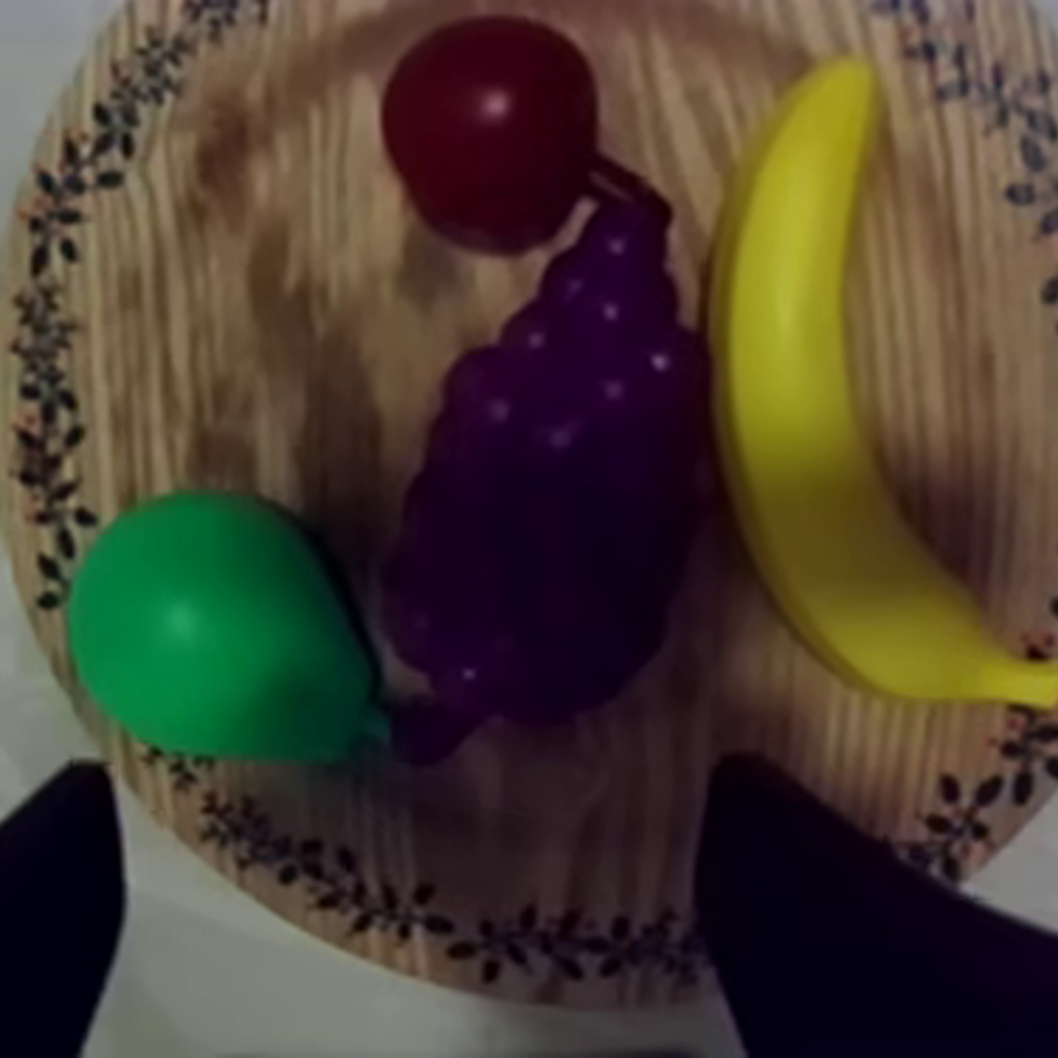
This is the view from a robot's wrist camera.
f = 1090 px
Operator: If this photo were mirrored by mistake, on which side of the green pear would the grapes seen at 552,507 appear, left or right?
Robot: Left
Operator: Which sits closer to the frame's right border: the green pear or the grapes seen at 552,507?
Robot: The grapes
